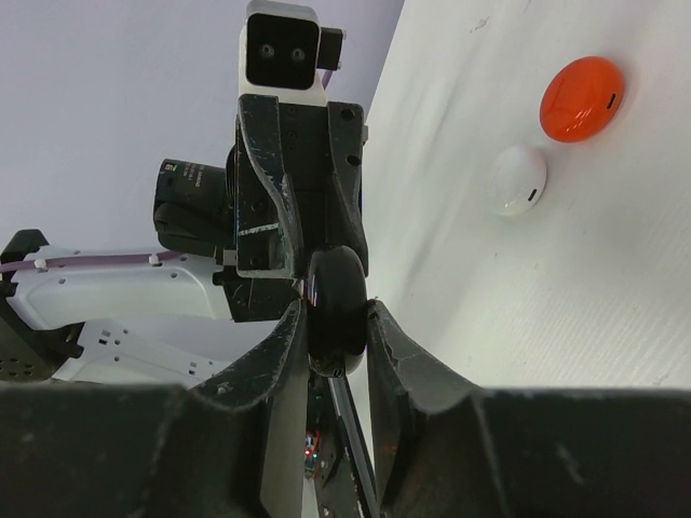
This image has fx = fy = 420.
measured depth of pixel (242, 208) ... 22 cm.
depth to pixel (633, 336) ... 20 cm.
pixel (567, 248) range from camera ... 25 cm.
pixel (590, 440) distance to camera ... 3 cm.
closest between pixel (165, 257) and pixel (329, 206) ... Pixel (329, 206).
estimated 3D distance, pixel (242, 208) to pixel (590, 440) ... 21 cm.
